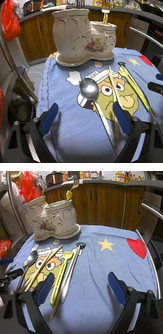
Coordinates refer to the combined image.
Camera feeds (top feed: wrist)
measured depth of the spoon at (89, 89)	15.8 cm
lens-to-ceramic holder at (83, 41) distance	15.3 cm
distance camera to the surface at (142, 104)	13.2 cm
